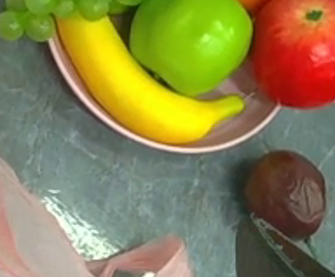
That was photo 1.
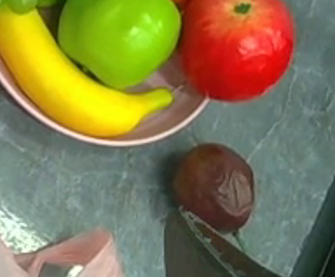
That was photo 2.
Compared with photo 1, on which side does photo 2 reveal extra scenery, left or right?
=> Right.
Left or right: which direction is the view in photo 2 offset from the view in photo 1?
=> Right.
